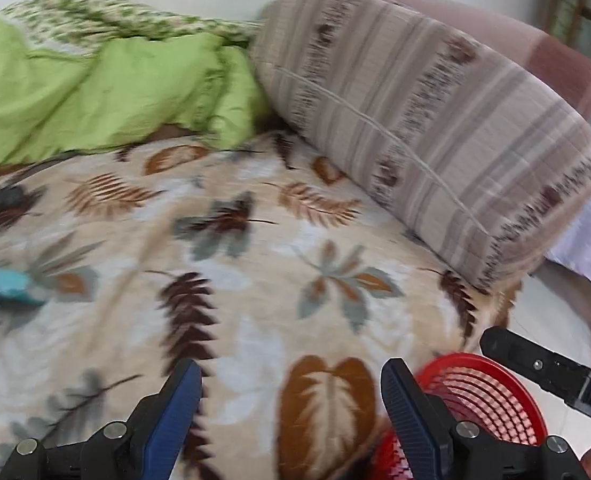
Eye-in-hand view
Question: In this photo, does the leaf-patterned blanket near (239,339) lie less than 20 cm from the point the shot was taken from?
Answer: nope

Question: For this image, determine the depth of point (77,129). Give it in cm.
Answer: roughly 53.7 cm

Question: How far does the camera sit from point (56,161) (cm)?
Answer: roughly 50.1 cm

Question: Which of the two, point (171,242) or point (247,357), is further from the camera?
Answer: point (171,242)

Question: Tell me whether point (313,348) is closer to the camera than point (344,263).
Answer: yep

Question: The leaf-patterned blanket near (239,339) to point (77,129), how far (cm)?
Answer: roughly 56.7 cm

